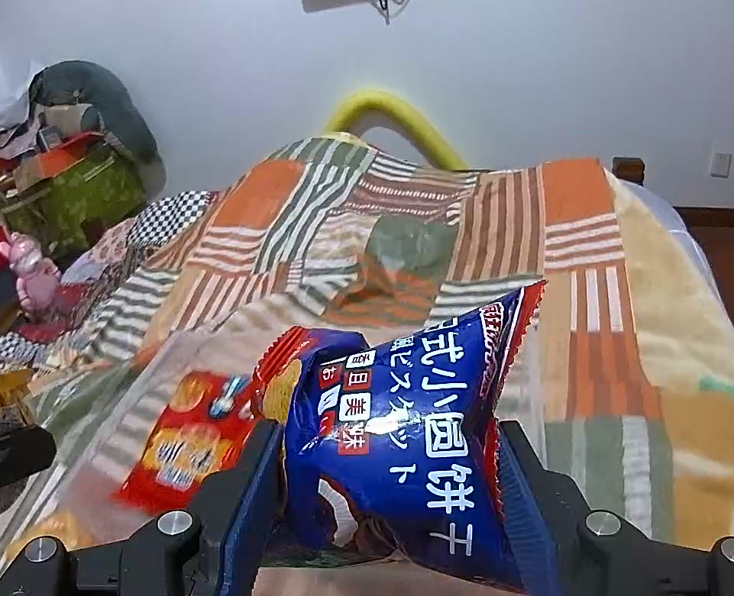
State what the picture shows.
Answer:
The picture shows a gripper holding a blue bag of biscuits over a bed with a patchwork cover.
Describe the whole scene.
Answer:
A dark gripper holds a shiny blue snack bag with red ends and white lettering above a bed with a patchwork cover of orange, green and white patterns. A red snack pack lies behind the bag on the left, and a pink toy and a pile of other items sit farther back on the left. A curved yellow object stands out against the plain pale wall behind the bed.
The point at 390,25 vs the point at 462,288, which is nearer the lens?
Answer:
the point at 462,288
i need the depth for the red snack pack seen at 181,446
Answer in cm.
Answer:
26.4 centimetres
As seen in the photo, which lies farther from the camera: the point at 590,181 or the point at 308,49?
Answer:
the point at 308,49
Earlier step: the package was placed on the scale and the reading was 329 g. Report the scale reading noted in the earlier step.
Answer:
The scale reading was 329 g.
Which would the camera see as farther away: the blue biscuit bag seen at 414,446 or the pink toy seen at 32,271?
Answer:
the pink toy
